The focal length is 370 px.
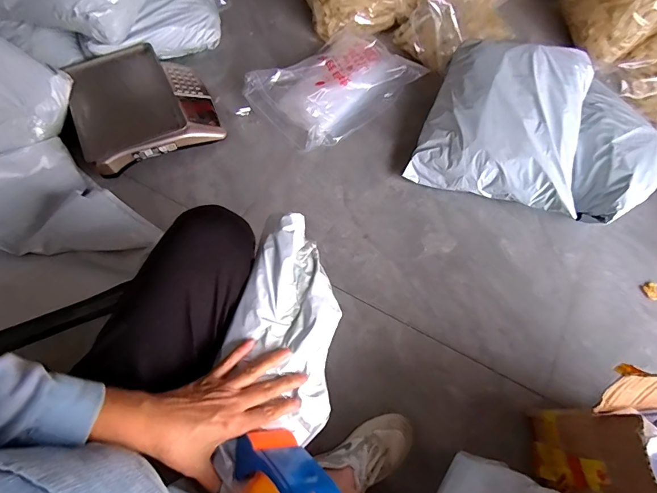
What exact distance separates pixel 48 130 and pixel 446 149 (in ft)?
3.117

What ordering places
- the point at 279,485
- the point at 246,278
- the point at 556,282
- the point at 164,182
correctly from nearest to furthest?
the point at 279,485 < the point at 246,278 < the point at 556,282 < the point at 164,182

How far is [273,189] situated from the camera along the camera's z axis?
3.099ft

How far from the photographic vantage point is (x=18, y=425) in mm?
298

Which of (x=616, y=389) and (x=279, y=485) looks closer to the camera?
(x=279, y=485)

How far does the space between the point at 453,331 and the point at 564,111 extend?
22.75 inches

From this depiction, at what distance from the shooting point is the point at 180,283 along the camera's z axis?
1.364 ft

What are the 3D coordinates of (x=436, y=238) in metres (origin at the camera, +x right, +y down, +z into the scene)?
(0.262, -0.020, 0.905)

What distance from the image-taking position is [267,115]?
3.336 ft

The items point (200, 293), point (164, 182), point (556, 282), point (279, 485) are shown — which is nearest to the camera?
point (279, 485)

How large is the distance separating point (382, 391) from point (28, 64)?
103.5cm

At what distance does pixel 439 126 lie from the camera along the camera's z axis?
938 millimetres

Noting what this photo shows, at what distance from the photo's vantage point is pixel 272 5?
3.992 feet

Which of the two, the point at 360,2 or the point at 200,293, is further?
the point at 360,2

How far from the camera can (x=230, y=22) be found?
4.004ft

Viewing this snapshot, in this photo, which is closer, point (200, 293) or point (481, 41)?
point (200, 293)

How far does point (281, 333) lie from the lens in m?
0.453

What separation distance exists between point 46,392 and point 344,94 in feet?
3.091

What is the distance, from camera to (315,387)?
0.454 m

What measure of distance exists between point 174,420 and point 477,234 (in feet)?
2.558

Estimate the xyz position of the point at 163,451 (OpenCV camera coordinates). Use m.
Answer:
(-0.151, 0.188, 0.342)

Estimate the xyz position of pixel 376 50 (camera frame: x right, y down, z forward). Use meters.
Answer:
(0.139, -0.562, 1.070)

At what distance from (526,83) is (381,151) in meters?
0.370
